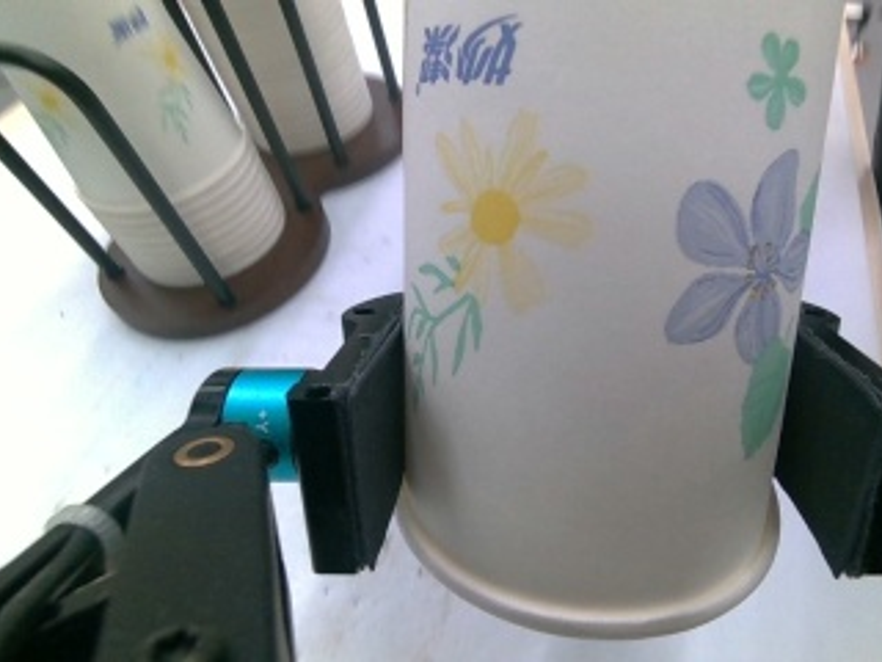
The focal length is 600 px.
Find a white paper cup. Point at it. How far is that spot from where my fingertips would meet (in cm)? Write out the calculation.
Where the fingertips would meet: at (580, 370), depth: about 11.4 cm
White paper cup: at (613, 155), depth: about 5.5 cm
Forward = object depth - fingertip depth = 5.5 - 11.4 = -5.9 cm
Right of the fingertips: about -0.2 cm
Down from the fingertips: about -2.4 cm
Total distance = sqrt(forward^2 + right^2 + down^2) = sqrt((-5.9)^2 + (-0.2)^2 + (-2.4)^2) = 6.4 cm
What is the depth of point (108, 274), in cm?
27.6
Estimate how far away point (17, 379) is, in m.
0.26
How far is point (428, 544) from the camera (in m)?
0.07
